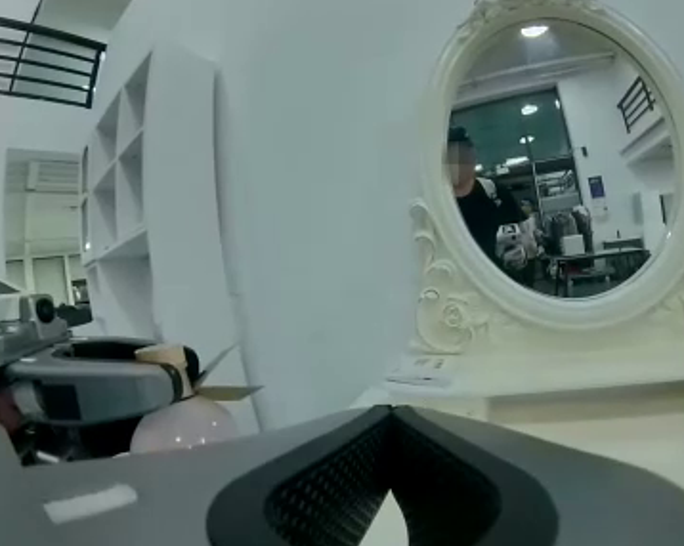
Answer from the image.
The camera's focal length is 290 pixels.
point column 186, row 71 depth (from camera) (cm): 85.4
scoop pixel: Not in this picture.
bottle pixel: column 182, row 430
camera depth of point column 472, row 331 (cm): 50.4
